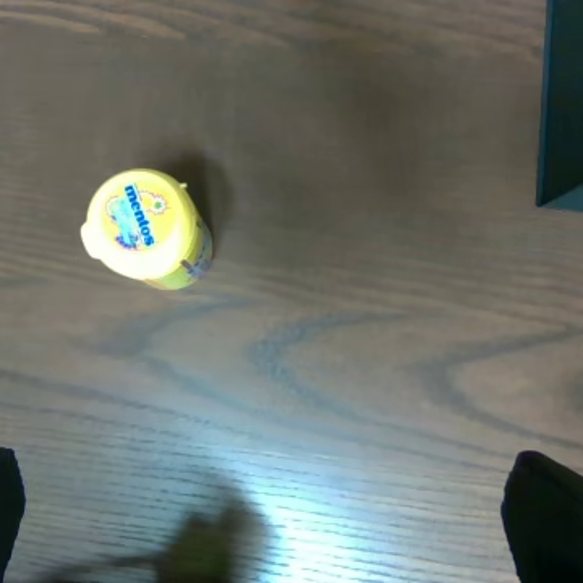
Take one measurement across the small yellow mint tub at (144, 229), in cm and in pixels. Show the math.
True size ≈ 5.4 cm
Edge pixels: (134, 278), (170, 177)
Size in pixels = √((170 - 134)² + (278 - 177)²) = 107 px
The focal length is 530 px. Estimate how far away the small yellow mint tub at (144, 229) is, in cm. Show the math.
Distance from the camera = focal length · true size / size in pixels = 530 · 5.4 / 107 = 26.7 cm
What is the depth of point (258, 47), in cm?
36.7
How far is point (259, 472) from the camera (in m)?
0.339
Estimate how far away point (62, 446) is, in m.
0.347
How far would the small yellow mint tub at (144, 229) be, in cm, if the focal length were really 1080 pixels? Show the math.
Distance from the camera = focal length · true size / size in pixels = 1080 · 5.4 / 107 = 54.5 cm
